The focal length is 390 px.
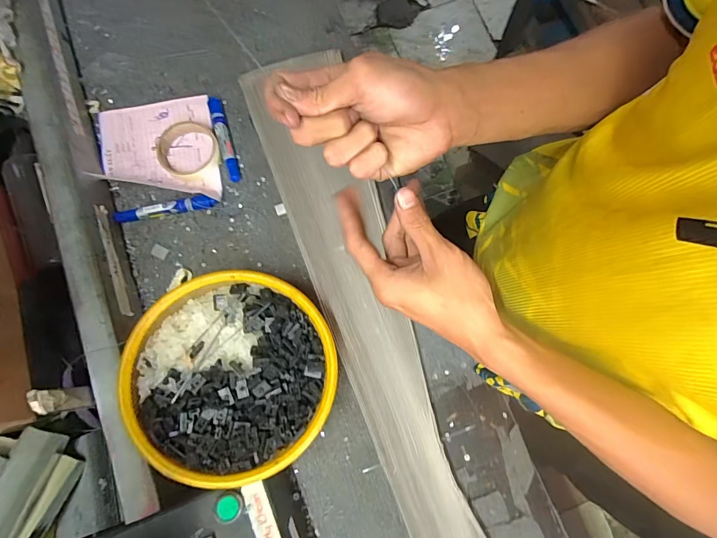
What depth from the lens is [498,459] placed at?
501 millimetres

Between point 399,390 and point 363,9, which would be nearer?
point 399,390

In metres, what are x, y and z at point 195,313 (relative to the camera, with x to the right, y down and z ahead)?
(-0.198, 0.055, 0.484)

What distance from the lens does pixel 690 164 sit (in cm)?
20.7

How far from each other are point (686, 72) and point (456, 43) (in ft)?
5.83

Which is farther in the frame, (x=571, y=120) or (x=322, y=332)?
(x=322, y=332)

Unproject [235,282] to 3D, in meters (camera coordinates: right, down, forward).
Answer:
(-0.150, 0.016, 0.483)

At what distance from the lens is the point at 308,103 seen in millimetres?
269

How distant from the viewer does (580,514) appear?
4.200 ft

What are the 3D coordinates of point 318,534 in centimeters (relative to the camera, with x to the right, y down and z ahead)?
(-5.0, 33.1, 48.5)

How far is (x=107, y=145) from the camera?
0.59 m

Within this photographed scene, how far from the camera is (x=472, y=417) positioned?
0.51 meters

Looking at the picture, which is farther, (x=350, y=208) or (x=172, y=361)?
(x=172, y=361)

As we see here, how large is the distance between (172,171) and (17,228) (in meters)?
0.20

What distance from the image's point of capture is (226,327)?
47.4 cm

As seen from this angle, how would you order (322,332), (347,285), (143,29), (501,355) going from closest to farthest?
1. (501,355)
2. (322,332)
3. (347,285)
4. (143,29)

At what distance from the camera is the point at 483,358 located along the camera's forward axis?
29.1cm

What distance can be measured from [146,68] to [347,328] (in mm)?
506

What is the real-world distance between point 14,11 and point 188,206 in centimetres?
32.2

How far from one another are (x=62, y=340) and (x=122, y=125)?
0.32 metres

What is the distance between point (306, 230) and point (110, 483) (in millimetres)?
375

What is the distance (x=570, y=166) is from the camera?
1.074ft

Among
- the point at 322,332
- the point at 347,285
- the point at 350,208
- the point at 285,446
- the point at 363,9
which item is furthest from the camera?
the point at 363,9
